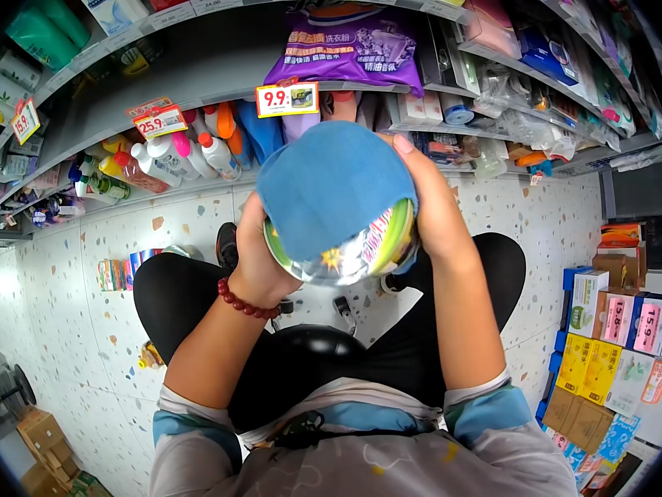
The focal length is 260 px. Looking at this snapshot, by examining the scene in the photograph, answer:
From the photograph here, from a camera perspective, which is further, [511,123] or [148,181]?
[148,181]

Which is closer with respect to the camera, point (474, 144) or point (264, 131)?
point (264, 131)

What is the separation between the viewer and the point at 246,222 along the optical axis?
0.218 m

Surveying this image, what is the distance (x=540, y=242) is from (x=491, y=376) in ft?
3.559

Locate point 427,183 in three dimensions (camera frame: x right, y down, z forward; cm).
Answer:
(7.3, -4.9, 17.9)

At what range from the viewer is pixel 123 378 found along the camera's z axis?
666mm

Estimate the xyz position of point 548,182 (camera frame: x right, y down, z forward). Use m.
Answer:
(1.136, -0.340, 0.934)

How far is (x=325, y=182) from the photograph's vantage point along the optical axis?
7.89 inches

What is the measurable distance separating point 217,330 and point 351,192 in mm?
199

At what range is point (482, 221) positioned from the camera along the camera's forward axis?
2.923 feet

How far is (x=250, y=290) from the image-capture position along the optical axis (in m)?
0.252

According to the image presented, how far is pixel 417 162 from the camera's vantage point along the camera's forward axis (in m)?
0.178

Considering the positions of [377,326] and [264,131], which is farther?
[377,326]

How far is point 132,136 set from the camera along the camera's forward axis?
0.488 meters

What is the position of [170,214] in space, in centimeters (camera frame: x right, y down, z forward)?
(-54.9, -11.6, 74.1)

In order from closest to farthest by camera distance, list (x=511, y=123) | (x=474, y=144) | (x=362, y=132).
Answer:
(x=362, y=132), (x=511, y=123), (x=474, y=144)

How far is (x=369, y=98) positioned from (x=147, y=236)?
0.879 m

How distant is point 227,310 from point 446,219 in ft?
0.750

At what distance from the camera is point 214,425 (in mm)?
243

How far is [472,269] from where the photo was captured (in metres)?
0.223

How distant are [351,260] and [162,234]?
0.812m

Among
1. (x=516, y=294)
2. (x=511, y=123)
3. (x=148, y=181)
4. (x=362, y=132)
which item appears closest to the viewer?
(x=362, y=132)

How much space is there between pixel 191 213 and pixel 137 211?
9.11 inches
